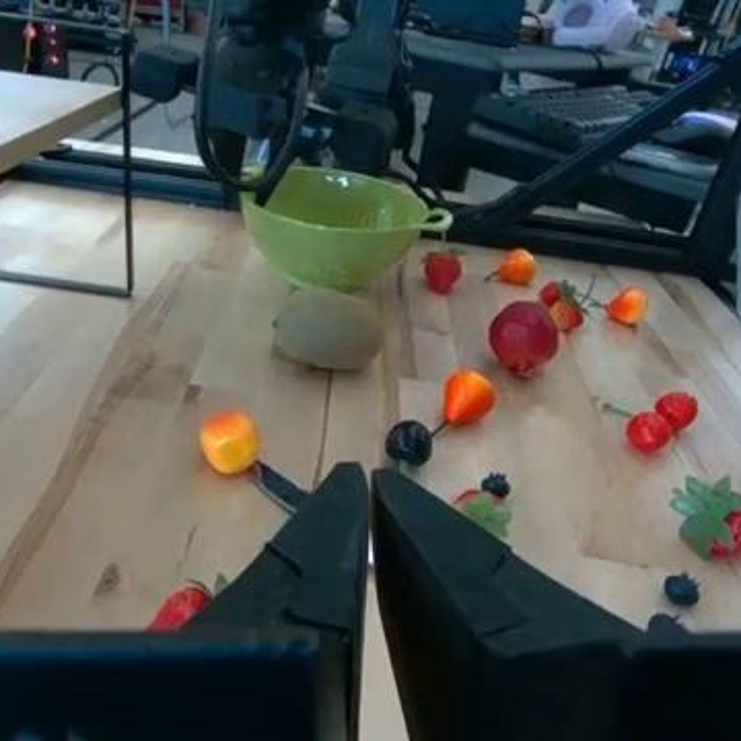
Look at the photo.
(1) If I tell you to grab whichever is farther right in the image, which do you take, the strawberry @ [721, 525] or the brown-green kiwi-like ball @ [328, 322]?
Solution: the strawberry
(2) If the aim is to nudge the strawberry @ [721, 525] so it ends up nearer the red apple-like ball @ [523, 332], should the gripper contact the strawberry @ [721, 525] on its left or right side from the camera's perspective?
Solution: right
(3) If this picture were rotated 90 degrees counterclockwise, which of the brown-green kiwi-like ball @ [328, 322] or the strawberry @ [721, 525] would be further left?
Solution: the brown-green kiwi-like ball
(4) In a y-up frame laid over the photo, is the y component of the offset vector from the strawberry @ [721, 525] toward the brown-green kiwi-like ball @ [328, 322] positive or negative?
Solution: positive
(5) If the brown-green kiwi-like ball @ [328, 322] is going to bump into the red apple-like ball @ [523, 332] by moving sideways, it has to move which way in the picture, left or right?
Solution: right
